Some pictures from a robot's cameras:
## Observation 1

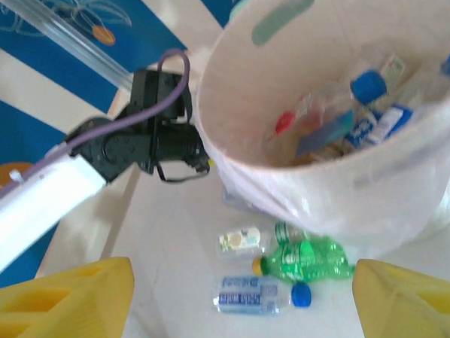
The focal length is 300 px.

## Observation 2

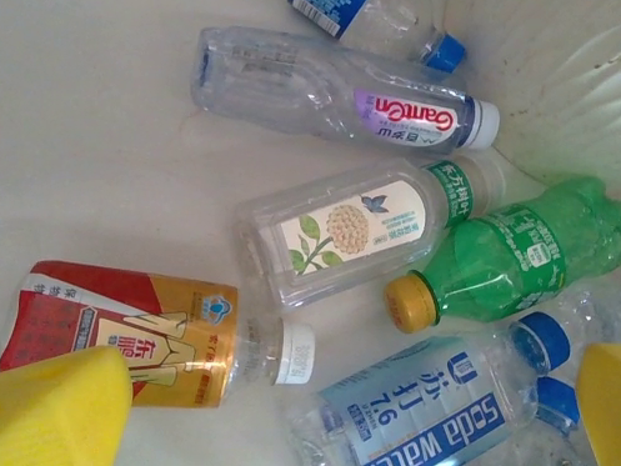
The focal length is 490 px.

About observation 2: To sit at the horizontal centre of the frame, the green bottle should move left.
